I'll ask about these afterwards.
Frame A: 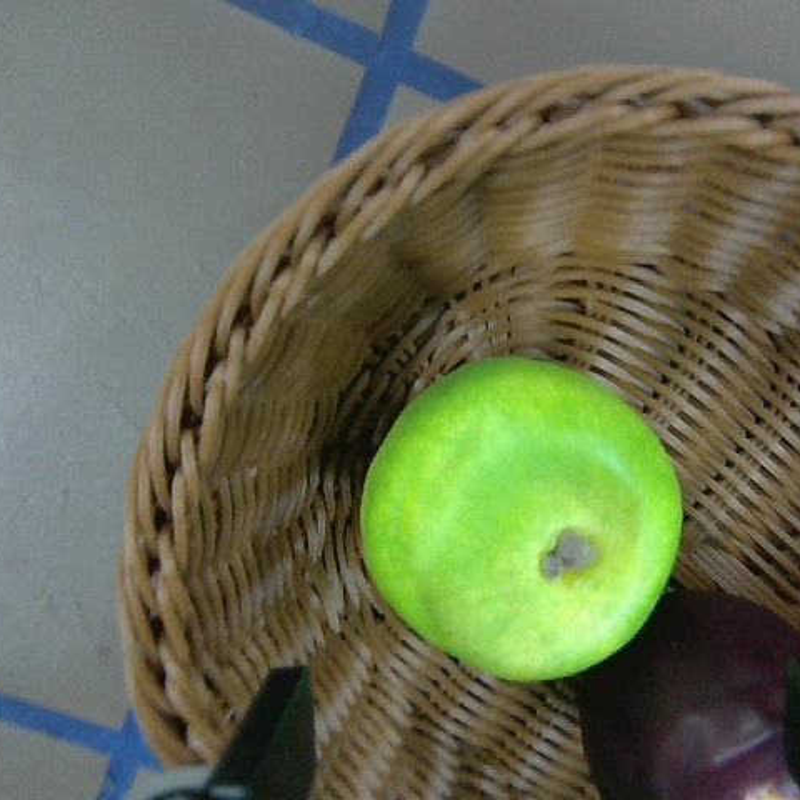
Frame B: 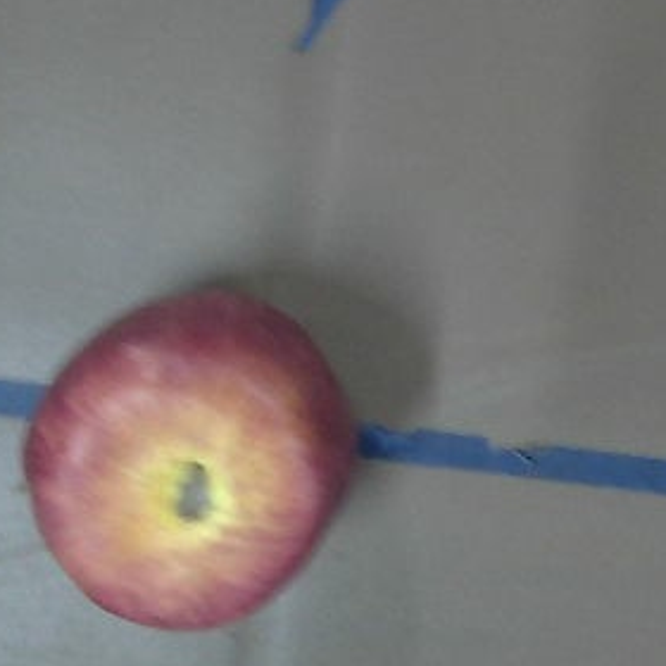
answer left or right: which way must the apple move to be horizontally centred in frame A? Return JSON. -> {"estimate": "left"}
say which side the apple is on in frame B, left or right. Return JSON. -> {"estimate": "left"}
